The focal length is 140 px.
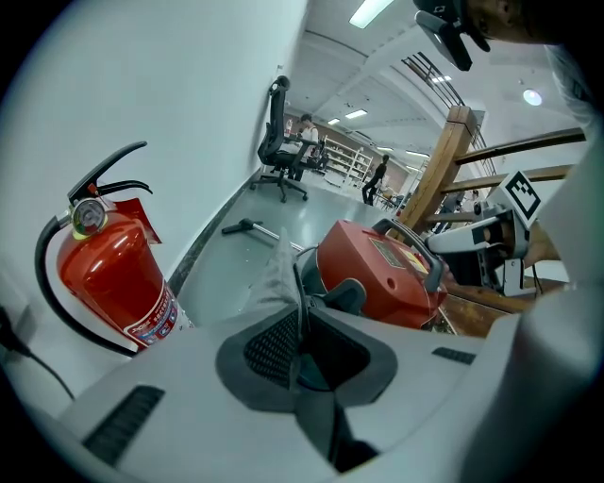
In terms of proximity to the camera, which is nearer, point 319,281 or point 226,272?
point 319,281

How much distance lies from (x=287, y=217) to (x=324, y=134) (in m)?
5.30

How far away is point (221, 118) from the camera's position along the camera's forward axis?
430 millimetres

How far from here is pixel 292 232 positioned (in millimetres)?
985

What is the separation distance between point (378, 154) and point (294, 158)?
5134 millimetres

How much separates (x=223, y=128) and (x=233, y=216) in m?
0.55

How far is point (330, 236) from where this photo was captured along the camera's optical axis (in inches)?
8.18

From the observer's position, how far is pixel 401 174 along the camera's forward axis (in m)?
4.47

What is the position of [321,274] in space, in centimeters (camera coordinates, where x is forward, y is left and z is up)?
(19.0, -2.7, -5.0)

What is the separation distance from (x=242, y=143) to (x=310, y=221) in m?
0.81

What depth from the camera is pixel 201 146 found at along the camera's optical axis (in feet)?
1.25

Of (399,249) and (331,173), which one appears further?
(331,173)

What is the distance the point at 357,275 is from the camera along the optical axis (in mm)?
143

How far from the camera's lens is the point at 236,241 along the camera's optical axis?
716 millimetres

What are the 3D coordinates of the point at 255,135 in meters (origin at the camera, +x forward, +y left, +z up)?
(1.127, 0.431, 0.956)

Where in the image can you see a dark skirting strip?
(194,249)

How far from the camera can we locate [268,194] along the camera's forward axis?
4.742 feet

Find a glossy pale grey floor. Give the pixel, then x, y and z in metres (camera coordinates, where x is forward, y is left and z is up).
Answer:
(227,274), at (0.543, 0.305, -0.151)

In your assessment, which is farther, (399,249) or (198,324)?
(198,324)
